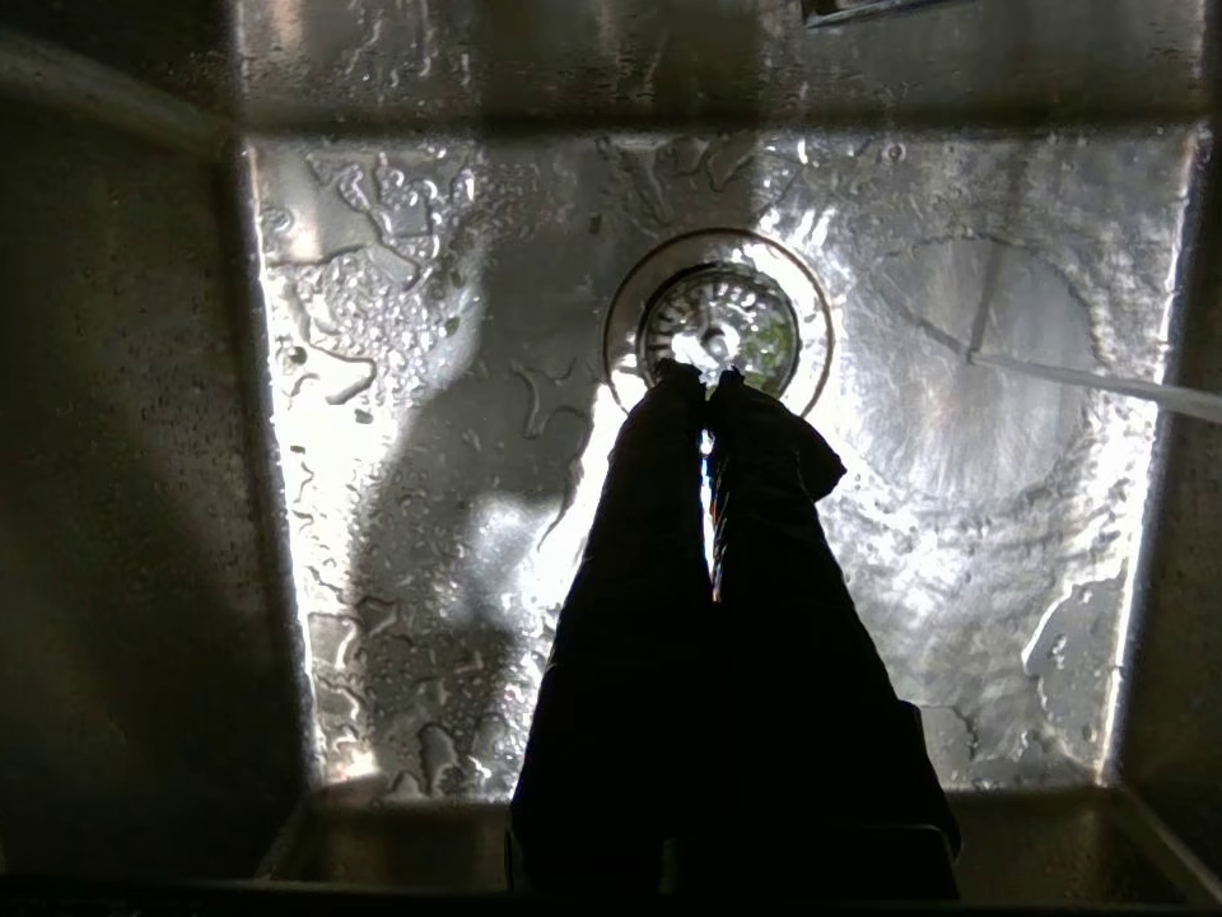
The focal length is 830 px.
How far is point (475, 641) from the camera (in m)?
0.492
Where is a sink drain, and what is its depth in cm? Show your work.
Pixel: (721, 303)
Endpoints: (609, 318), (829, 323)
Span in pixels = sqrt((829 - 609)^2 + (323 - 318)^2) = 220 px
Physical span ≈ 11.6 cm
Depth = focal length * physical span / span in pixels = 830 * 11.6 / 220 = 43.8 cm
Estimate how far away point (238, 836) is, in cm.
43.1
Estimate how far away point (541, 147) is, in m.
0.416
